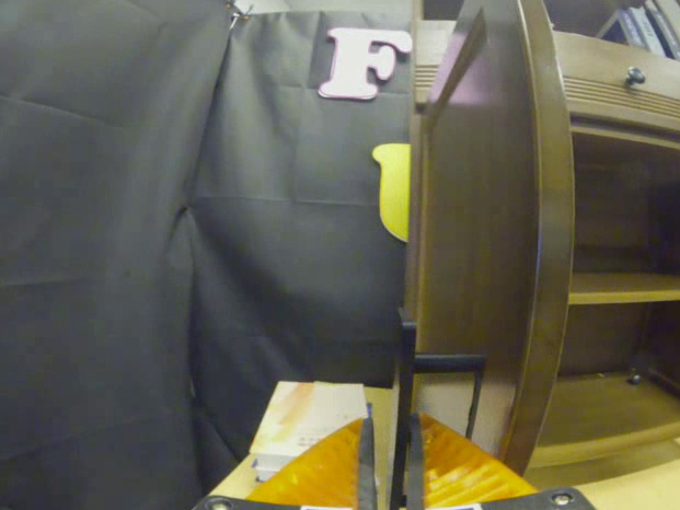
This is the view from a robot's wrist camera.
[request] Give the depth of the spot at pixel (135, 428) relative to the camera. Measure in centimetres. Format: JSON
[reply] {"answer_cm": 65.9}
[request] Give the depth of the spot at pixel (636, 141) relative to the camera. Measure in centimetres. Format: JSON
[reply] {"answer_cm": 31.5}
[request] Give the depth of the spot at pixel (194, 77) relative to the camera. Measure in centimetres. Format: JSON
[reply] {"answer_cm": 95.4}
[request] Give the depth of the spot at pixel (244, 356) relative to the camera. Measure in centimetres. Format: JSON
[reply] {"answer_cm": 99.9}
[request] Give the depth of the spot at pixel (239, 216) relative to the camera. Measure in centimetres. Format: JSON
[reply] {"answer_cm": 100.3}
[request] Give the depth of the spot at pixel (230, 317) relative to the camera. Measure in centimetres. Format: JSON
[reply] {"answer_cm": 99.9}
